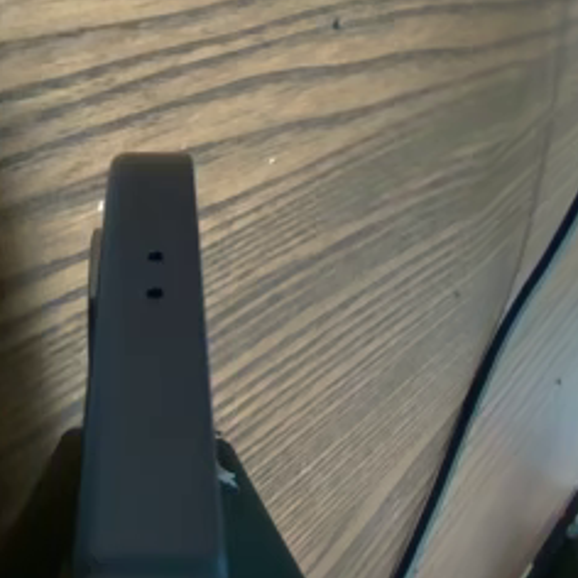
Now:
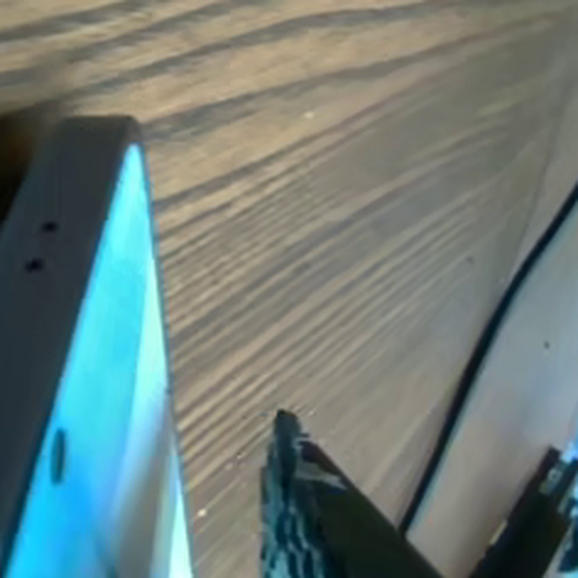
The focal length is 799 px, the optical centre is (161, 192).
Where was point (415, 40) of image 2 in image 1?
[374, 91]
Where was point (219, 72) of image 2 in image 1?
[179, 125]
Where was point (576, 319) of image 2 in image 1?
out of view
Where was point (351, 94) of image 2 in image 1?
[312, 141]
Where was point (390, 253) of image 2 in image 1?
[367, 286]
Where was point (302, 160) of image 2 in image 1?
[266, 200]
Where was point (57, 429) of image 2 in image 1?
moved
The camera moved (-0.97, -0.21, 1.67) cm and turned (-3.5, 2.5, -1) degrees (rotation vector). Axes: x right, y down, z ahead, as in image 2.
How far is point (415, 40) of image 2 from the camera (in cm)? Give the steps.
In image 1: (374, 91)
Lens distortion: small
With the camera's turn undone = (374, 91) rotated by (3.5, -2.5, 1) degrees = (341, 46)
Disparity in x = 341 − 415 = -74 px
Pixels from centre = 341 − 161 = 180 px
Depth = (focal length × move right − pixels from centre × move ahead) / disparity = (799 × (-0.97) − 180 × 1.67) / (-74) = (-775.03 − 300.6) / (-74) = -1075.63 / (-74) = 14.5 cm
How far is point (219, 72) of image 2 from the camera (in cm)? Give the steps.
In image 1: (179, 125)
Lens distortion: small
With the camera's turn undone = (179, 125) rotated by (3.5, -2.5, 1) degrees = (146, 76)
Disparity in x = 146 − 219 = -73 px
Pixels from centre = 146 − 161 = -15 px
Depth = (focal length × move right − pixels from centre × move ahead) / disparity = (799 × (-0.97) − (-15) × 1.67) / (-73) = (-775.03 − (-25.05)) / (-73) = -749.98 / (-73) = 10.3 cm
